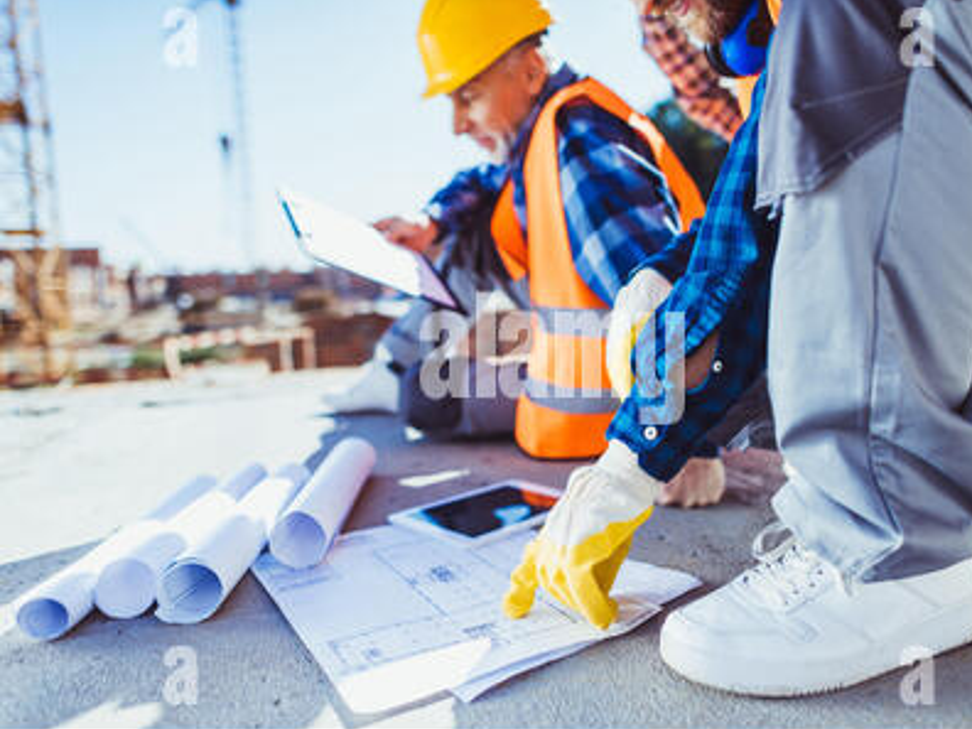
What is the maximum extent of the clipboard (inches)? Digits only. 13.3
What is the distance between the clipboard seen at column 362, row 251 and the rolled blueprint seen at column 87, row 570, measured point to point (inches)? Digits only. 24.1
